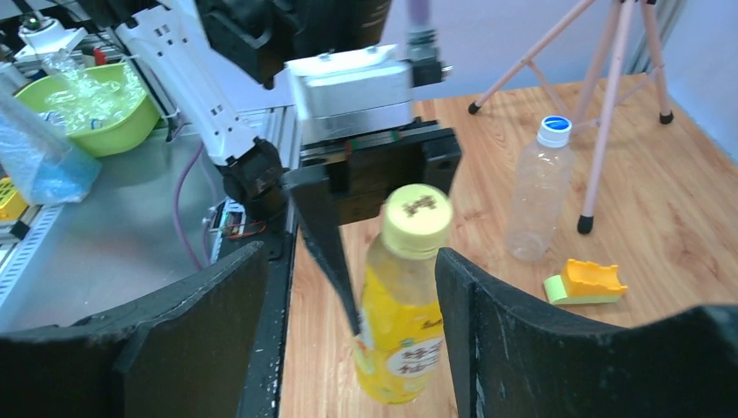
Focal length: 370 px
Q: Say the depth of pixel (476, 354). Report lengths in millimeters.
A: 90
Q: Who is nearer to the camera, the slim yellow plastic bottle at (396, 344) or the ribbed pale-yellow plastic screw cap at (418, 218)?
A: ribbed pale-yellow plastic screw cap
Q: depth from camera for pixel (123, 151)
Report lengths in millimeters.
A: 801
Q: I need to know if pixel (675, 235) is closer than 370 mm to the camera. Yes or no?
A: No
